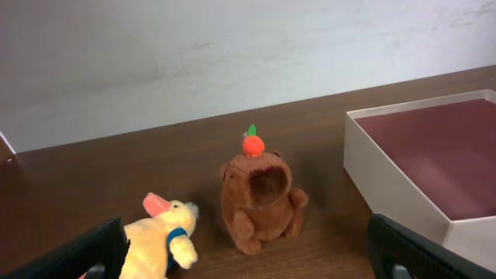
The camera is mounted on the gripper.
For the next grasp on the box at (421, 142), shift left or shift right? Right.
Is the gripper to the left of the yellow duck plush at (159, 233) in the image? No.
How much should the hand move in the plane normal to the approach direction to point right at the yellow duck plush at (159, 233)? Left by 93 mm, down by 130 mm.
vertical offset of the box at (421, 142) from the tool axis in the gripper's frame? Down by 91 mm.
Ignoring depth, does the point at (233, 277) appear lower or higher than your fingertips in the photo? Lower.
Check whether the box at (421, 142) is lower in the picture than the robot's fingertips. No.
